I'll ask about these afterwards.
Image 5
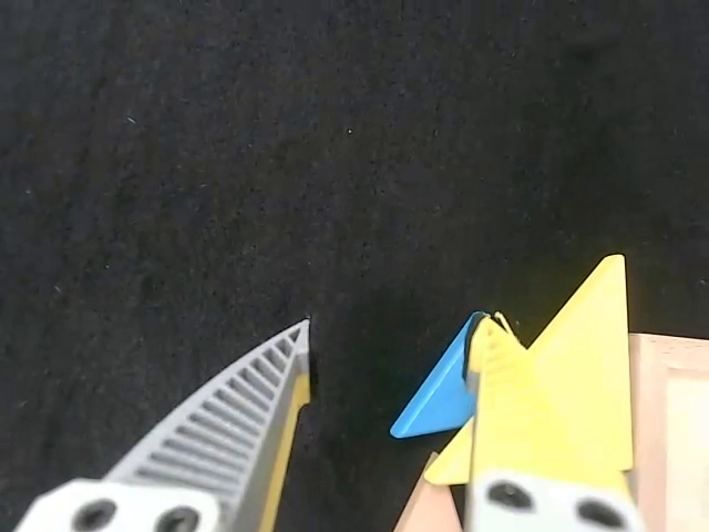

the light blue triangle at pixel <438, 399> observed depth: 15 cm
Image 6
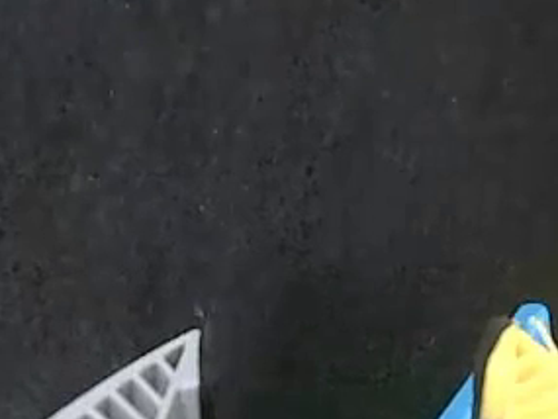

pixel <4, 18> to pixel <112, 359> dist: 6 cm
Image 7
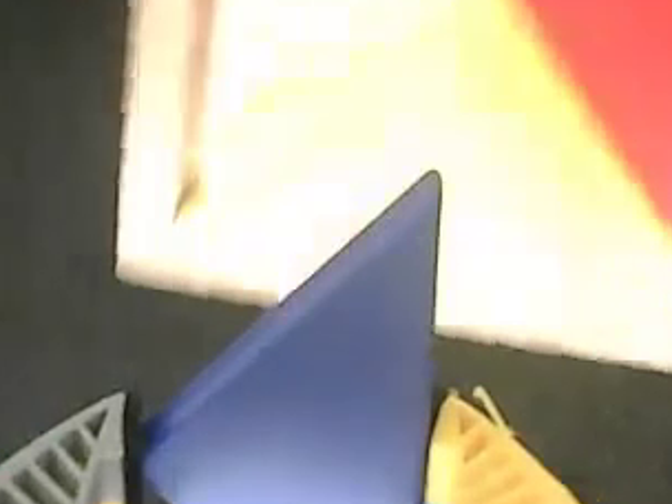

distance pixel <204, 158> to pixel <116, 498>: 9 cm
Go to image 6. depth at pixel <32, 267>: 14 cm
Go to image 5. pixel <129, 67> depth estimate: 16 cm
